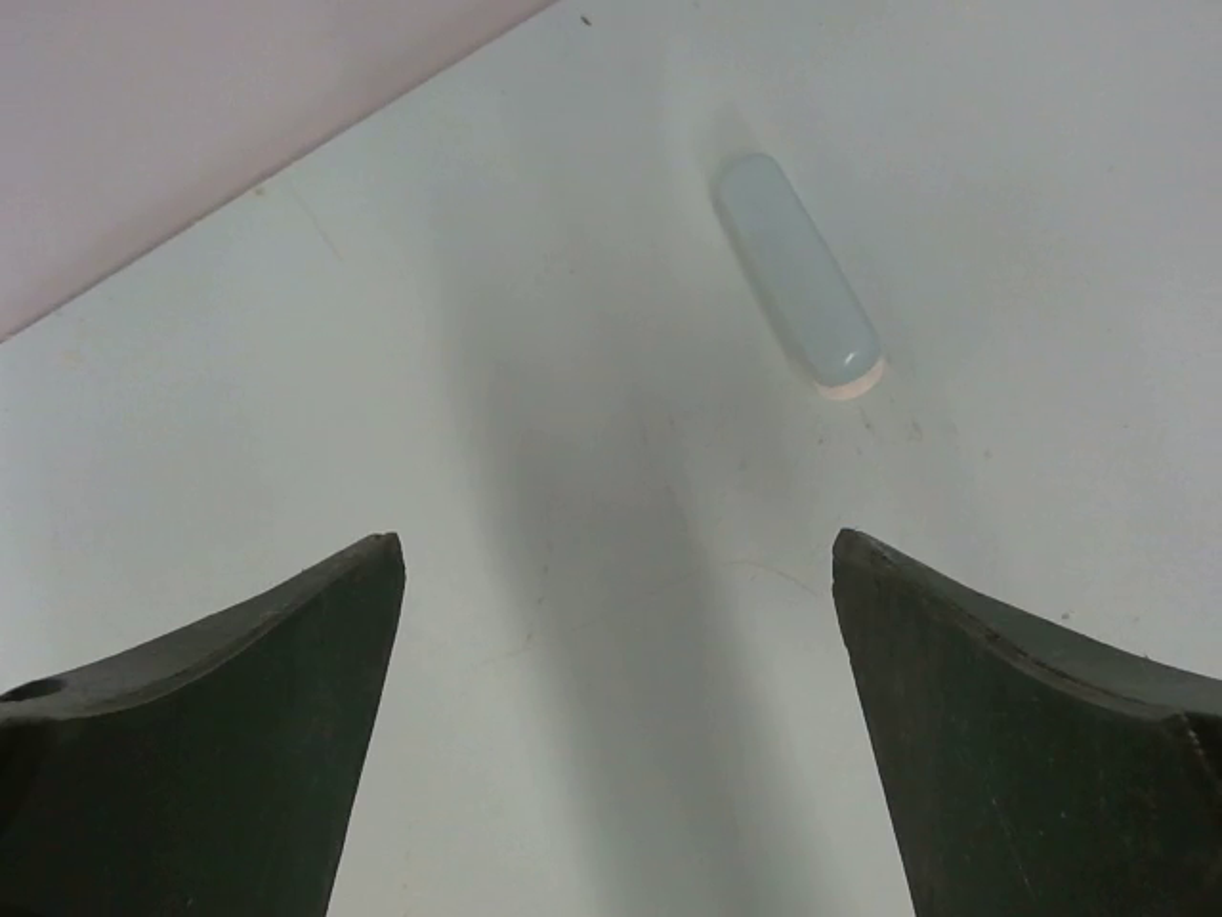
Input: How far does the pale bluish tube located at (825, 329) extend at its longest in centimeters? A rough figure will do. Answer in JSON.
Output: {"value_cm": 12}
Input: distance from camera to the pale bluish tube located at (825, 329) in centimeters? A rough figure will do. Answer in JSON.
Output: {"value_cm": 30}
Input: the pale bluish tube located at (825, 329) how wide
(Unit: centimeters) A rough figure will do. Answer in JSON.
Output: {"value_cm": 3}
